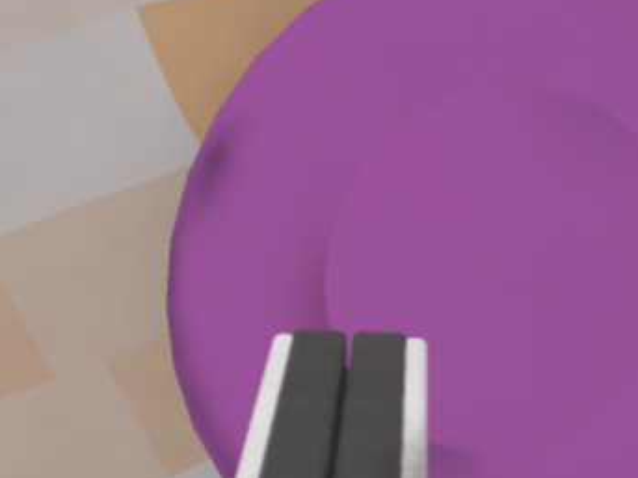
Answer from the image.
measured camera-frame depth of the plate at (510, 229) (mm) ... 266
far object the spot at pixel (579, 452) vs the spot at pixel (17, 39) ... spot at pixel (579, 452)
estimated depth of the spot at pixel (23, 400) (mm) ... 262
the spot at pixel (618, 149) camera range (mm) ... 265
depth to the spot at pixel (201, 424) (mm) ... 255
